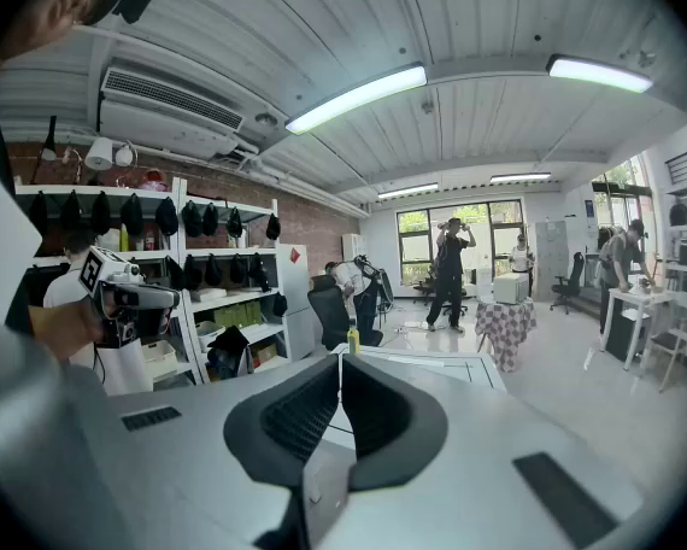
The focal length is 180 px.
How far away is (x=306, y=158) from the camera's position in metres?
2.709

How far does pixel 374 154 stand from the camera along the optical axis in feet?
8.914

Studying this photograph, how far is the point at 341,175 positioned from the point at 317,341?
127.51 inches

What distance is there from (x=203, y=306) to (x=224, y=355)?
1.665 ft

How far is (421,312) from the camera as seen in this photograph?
13.400 ft

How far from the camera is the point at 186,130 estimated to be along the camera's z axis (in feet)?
3.695

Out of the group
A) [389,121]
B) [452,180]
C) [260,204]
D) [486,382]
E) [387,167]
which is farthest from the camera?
[452,180]

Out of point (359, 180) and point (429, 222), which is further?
point (429, 222)

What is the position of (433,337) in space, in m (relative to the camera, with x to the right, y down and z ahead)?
(1.486, 1.040, 2.824)

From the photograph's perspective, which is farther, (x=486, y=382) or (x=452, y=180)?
(x=452, y=180)

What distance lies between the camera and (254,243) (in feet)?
7.879

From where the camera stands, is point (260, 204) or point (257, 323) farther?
point (260, 204)

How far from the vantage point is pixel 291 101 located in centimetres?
141.6

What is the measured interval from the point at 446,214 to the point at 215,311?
19.383 feet

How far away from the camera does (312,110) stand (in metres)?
1.205

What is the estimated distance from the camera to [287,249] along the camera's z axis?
2174mm

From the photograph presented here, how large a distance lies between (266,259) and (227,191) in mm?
1163

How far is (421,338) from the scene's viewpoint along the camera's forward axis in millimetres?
2839

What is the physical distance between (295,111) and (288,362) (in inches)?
117.08

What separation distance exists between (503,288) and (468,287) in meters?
3.470

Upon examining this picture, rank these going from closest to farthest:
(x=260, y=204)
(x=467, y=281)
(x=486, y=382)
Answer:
(x=486, y=382), (x=260, y=204), (x=467, y=281)

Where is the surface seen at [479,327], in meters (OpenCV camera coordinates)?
(1.616, 0.643, 1.888)

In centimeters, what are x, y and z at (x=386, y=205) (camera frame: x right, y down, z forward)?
(132.9, -211.9, 533.0)
